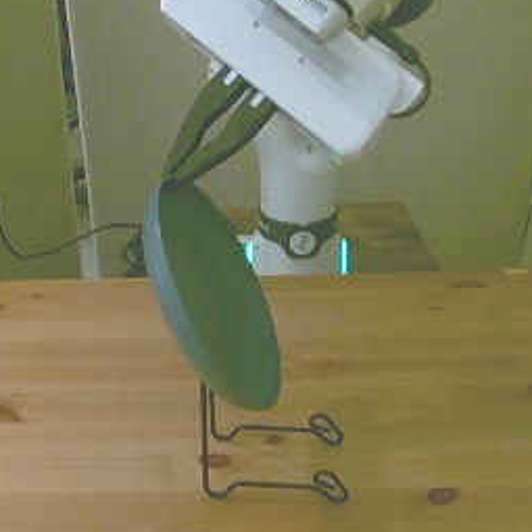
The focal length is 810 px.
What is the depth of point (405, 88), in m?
0.590
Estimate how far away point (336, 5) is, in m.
0.584
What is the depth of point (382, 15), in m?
0.597
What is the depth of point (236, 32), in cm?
60.5
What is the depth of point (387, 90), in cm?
57.9
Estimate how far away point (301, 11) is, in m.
0.596
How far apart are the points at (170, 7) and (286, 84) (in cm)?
11.1
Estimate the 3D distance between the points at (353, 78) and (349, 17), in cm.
4.4
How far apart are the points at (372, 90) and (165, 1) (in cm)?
17.3
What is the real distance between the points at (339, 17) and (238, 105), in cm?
9.4
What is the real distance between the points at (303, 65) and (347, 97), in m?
0.040
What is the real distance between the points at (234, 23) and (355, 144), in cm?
13.0
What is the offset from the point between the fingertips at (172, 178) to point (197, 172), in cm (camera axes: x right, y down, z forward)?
1.9, -0.5, -0.1
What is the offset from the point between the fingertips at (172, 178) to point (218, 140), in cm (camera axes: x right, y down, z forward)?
3.5, -2.5, -1.8
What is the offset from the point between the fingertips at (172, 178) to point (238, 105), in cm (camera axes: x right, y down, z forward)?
5.0, -5.1, -2.0
